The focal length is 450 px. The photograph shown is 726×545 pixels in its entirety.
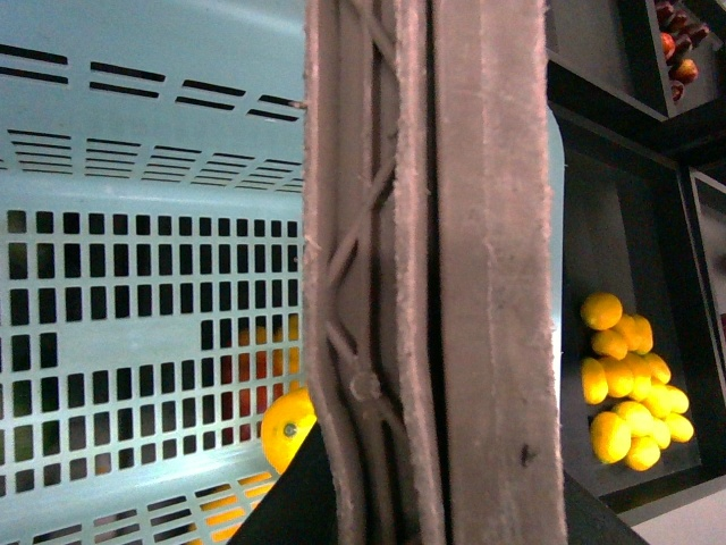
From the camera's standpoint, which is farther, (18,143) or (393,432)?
(18,143)

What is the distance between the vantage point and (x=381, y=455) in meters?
0.069

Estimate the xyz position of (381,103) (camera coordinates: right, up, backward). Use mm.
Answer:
(3, 28, -73)

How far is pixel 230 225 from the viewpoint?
32.4 centimetres

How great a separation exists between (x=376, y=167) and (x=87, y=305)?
268 millimetres

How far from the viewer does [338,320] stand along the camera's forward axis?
0.074 meters

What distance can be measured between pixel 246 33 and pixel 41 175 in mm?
198

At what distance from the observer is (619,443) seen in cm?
74.6

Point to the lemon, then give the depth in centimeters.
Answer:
(289, 429), 29.9 centimeters

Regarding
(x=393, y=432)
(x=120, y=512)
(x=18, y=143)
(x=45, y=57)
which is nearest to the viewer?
(x=393, y=432)

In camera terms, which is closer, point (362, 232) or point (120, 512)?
point (362, 232)

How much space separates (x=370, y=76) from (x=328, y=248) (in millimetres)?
28

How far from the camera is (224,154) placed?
0.240 metres

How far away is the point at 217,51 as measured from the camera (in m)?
0.140

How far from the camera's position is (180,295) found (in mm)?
307

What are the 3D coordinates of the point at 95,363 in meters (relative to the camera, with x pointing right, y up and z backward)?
(-0.166, -0.053, -0.279)

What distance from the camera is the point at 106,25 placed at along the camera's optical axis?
12.4 cm

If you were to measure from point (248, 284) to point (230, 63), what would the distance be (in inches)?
7.99
